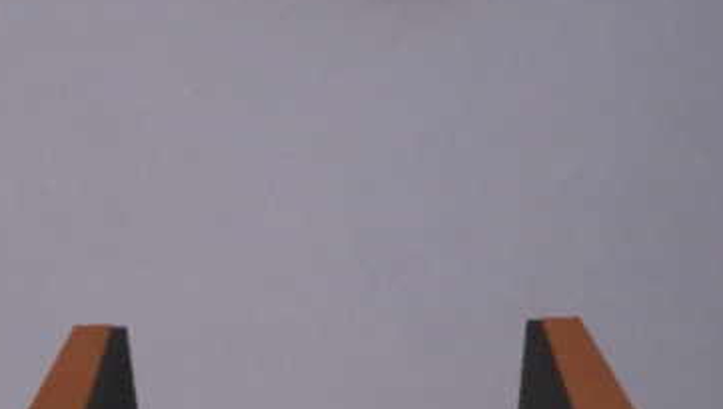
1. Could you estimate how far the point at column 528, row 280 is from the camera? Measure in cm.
about 22.7 centimeters
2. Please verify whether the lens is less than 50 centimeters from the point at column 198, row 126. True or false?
true
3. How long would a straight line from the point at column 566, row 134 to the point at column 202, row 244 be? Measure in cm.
about 8.6 centimeters
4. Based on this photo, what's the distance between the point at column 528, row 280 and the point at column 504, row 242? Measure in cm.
about 1.0 centimeters
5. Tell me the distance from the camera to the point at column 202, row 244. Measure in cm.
about 22.6 centimeters
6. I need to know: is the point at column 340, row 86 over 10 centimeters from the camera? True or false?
true
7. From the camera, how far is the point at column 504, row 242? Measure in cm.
about 22.8 centimeters
